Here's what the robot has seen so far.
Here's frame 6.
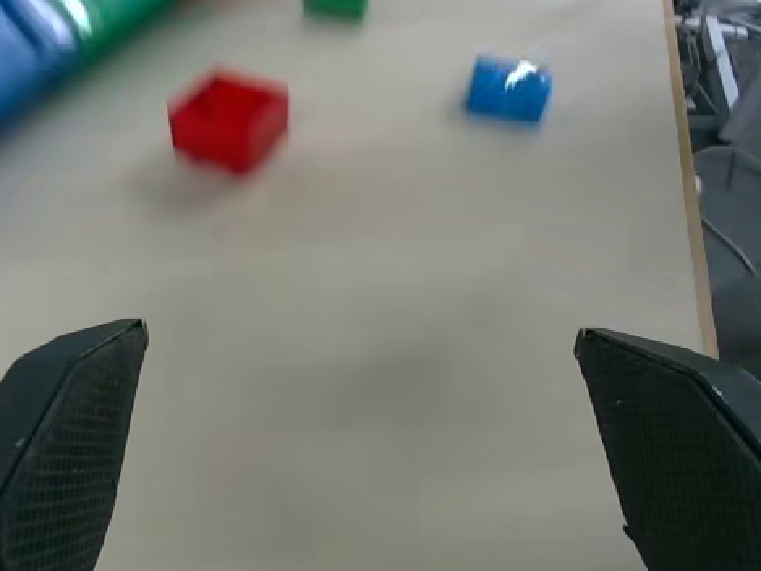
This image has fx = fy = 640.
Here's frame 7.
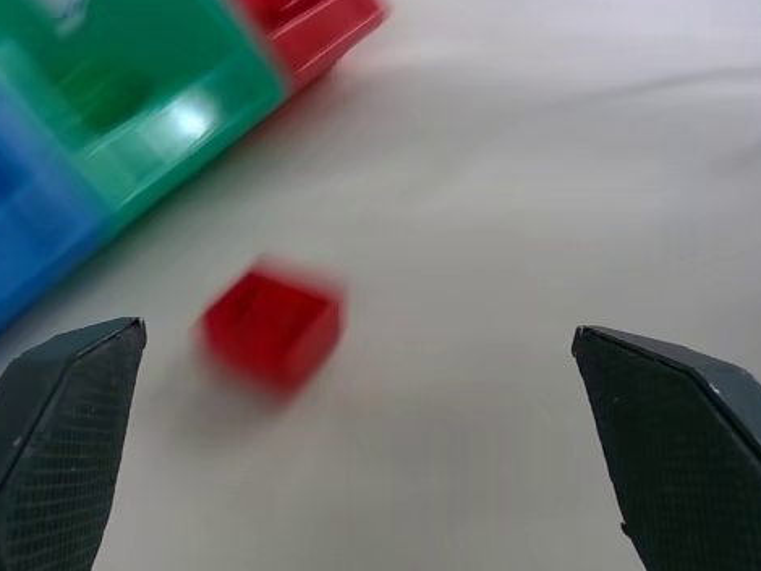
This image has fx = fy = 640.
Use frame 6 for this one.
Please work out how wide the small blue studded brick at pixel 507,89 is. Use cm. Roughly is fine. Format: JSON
{"result_cm": 3}

